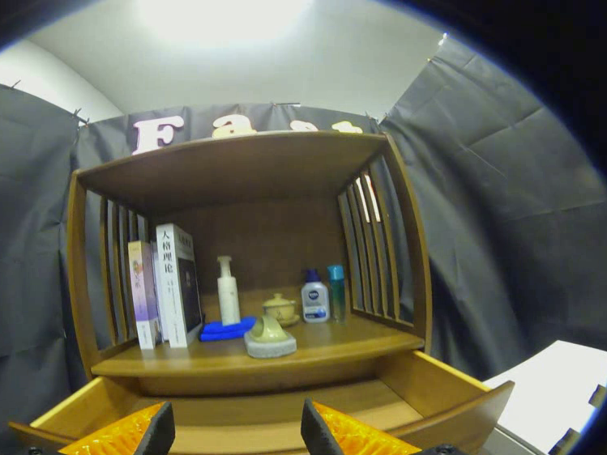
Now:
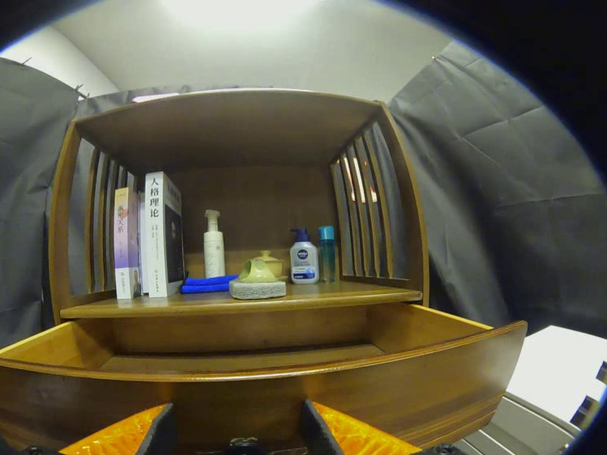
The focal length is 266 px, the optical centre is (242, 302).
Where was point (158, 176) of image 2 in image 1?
[168, 229]
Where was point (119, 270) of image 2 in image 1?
[140, 323]
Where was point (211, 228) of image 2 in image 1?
[224, 274]
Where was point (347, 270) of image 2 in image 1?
[357, 304]
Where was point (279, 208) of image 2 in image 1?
[289, 245]
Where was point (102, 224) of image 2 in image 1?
[119, 275]
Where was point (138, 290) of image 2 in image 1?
[159, 338]
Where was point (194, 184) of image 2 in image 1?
[205, 223]
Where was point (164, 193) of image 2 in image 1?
[176, 245]
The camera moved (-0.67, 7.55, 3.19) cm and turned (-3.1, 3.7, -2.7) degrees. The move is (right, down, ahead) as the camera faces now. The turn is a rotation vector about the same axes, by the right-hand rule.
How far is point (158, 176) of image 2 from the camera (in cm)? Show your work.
In image 1: (168, 229)
Lens distortion: too large to triangulate
Depth ≈ 43.0 cm
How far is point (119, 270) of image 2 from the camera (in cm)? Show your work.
In image 1: (140, 323)
Lens distortion: too large to triangulate
Depth ≈ 45.1 cm
